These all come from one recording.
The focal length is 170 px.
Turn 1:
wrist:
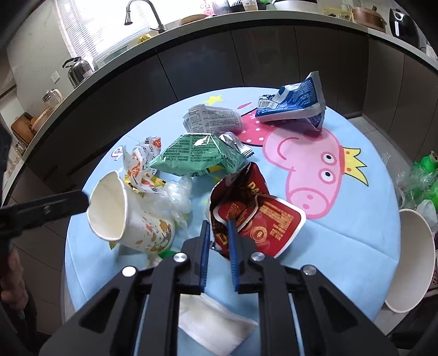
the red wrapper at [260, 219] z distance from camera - 14 centimetres.
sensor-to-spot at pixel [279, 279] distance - 6 centimetres.
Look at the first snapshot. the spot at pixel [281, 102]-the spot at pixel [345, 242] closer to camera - The spot at pixel [345, 242].
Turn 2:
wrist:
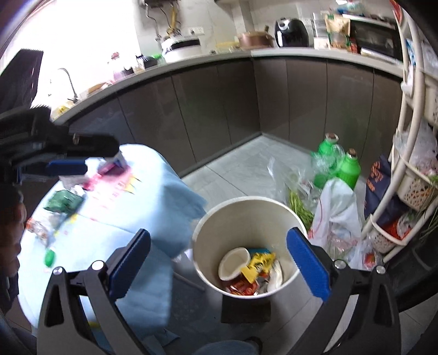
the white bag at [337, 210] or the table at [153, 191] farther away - The white bag.
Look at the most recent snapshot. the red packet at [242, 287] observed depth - 33 centimetres.
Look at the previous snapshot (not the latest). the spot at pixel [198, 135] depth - 18 centimetres.
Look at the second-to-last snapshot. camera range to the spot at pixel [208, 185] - 20 centimetres.
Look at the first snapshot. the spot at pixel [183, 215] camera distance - 17 centimetres.
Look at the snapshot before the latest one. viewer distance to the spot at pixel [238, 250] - 9 centimetres.
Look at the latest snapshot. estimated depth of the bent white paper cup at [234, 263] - 35 centimetres.
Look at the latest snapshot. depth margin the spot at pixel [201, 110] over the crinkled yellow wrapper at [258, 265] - 73 centimetres.
